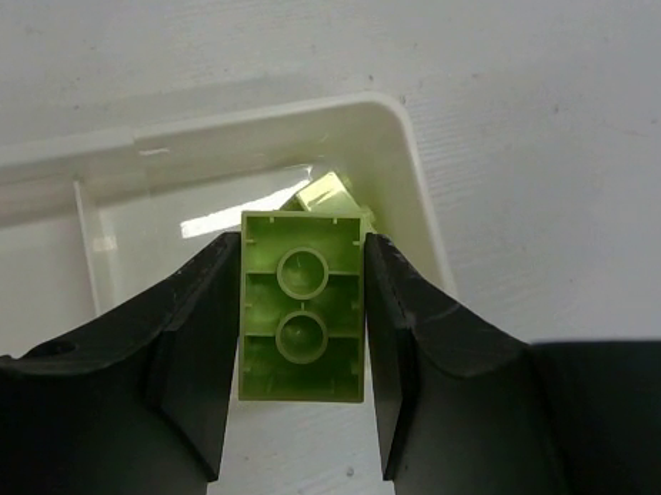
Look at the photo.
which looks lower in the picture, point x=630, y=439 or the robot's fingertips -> Point x=630, y=439 is lower in the picture.
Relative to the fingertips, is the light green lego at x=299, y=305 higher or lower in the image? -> The light green lego at x=299, y=305 is lower in the image.
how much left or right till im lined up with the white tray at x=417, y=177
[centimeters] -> 3.6cm to the right to line up with the white tray at x=417, y=177.
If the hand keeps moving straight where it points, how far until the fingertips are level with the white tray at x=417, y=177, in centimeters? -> Looks like 4.7cm.
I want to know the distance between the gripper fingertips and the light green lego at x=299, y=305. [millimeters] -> The gap is 18mm.
